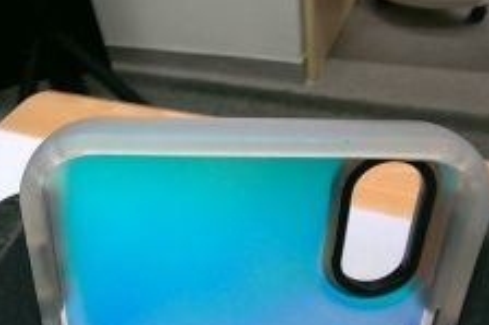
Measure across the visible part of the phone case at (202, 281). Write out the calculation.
True size ≈ 7.1 cm
Endpoints: (36, 281), (468, 281)
Size in pixels = 468 - 36 = 432 px
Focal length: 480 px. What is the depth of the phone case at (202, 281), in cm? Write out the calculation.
Depth = focal length × true size / size in pixels = 480 × 7.1 / 432 = 7.9 cm
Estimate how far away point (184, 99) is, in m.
1.621
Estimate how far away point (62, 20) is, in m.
1.456
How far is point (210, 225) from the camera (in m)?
0.075
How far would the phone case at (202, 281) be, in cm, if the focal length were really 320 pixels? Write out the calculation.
Depth = focal length × true size / size in pixels = 320 × 7.1 / 432 = 5.3 cm
